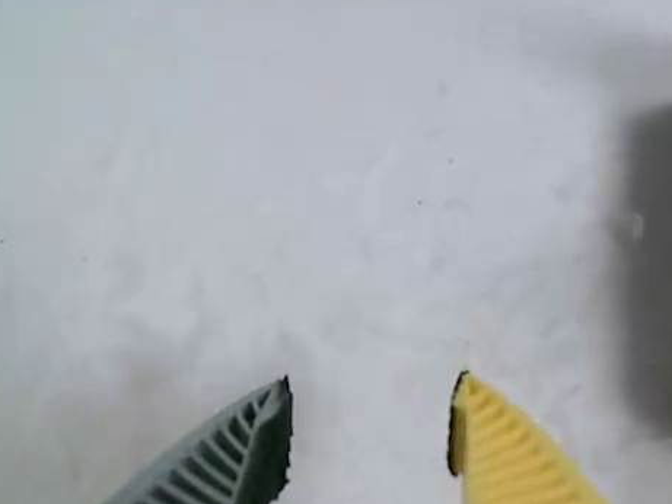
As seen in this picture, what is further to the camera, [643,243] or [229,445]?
[643,243]

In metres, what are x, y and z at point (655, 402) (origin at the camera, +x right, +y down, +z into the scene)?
(0.085, 0.040, 0.175)

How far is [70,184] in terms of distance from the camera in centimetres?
20.7

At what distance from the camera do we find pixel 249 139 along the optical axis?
21.8 cm

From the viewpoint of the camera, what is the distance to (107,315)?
0.607 feet

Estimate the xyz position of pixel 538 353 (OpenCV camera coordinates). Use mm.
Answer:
(56, 28, 182)

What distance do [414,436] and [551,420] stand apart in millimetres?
37

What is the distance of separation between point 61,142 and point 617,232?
7.02 inches

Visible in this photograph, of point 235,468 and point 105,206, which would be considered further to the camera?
point 105,206

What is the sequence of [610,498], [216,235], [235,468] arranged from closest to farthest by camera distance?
[235,468] < [610,498] < [216,235]

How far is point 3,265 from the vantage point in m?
0.193

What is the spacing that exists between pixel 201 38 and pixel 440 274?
12.5 cm

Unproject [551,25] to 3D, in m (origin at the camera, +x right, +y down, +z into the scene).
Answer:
(0.081, -0.085, 0.249)

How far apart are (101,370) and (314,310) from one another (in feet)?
0.196

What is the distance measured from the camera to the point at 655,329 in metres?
0.186

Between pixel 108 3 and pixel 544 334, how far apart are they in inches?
7.68

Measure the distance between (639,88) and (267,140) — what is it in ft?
0.434

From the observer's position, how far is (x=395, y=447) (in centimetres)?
16.8

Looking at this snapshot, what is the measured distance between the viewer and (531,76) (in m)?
0.235

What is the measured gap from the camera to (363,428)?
171 mm

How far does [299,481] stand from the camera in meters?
0.164

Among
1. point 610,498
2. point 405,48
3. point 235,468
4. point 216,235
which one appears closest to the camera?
point 235,468

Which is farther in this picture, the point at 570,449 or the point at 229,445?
the point at 570,449
